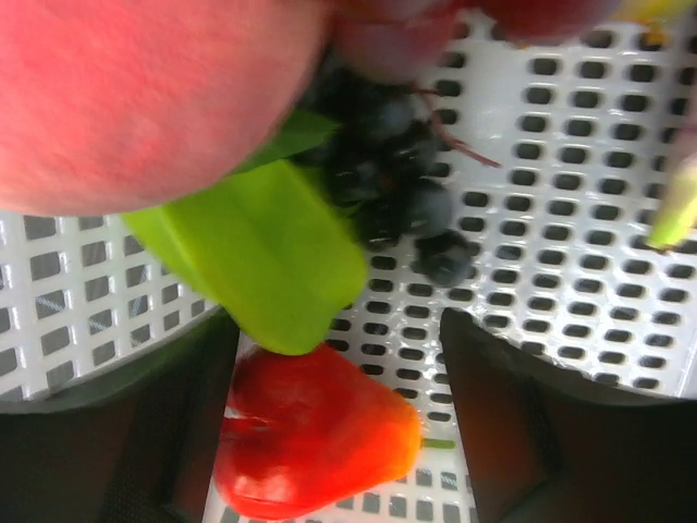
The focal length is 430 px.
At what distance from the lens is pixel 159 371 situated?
0.086 m

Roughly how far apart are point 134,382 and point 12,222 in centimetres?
5.4

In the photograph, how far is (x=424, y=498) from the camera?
17.6 centimetres

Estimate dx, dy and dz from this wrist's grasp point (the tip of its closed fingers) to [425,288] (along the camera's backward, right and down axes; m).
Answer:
(-0.019, 0.033, -0.009)

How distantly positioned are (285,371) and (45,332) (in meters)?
0.068

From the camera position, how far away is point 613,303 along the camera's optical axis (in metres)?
0.161

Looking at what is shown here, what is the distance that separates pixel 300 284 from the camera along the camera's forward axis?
0.123 metres

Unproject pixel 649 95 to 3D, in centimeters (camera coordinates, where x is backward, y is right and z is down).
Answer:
(-14.0, 9.9, -5.6)

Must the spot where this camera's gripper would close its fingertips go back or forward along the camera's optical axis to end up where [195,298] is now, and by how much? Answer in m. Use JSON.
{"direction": "forward", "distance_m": 0.022}

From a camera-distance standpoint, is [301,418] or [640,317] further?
[640,317]

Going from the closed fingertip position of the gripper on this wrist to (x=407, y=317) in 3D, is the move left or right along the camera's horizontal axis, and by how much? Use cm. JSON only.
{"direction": "right", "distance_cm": 2.7}

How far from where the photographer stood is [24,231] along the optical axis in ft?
0.337

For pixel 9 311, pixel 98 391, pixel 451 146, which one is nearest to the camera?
pixel 98 391

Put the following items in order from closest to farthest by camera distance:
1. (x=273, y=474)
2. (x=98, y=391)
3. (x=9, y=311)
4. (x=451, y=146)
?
(x=98, y=391), (x=9, y=311), (x=273, y=474), (x=451, y=146)

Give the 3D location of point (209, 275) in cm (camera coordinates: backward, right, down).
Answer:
(-9.9, -3.3, 0.3)

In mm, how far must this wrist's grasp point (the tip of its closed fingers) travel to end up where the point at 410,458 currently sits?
60

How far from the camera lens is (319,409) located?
0.140m

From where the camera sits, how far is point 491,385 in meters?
0.094

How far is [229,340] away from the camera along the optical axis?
131 millimetres

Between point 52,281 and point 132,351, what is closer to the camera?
point 52,281

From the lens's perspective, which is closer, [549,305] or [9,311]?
[9,311]

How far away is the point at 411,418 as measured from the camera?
160 millimetres

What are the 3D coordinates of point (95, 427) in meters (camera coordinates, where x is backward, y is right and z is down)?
(-0.061, -0.037, 0.024)

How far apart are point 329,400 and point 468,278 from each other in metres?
0.070

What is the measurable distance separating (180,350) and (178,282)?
6.8 cm

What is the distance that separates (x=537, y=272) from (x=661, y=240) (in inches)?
1.61

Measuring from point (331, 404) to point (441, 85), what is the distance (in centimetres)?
11.5
